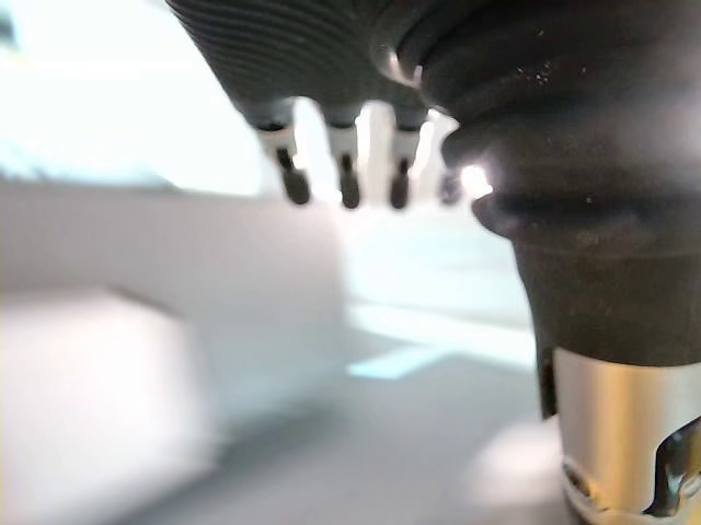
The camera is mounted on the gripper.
distance camera point (663, 34)
Answer: 0.047 m
Camera distance of point (547, 366)?
Answer: 0.076 m
Which of point (648, 216) and point (275, 131) is at the greater distance from the camera?
Answer: point (275, 131)
Say the depth of point (664, 502).
Answer: 0.098 m
Judging from the image, how far is point (663, 34) from point (279, 76)?
Answer: 0.065 m
